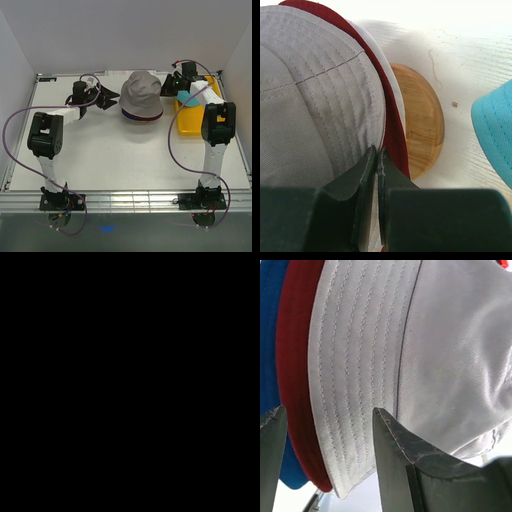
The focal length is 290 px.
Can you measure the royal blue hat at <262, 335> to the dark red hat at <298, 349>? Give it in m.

~0.026 metres.

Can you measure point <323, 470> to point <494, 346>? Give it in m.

~0.131 metres.

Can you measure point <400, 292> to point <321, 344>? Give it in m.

~0.057 metres.

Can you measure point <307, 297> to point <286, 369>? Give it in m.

~0.042 metres.

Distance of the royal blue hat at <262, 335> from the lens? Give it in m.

~0.159 metres.

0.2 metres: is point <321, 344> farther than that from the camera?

No.

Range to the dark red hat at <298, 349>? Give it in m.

~0.154 metres.

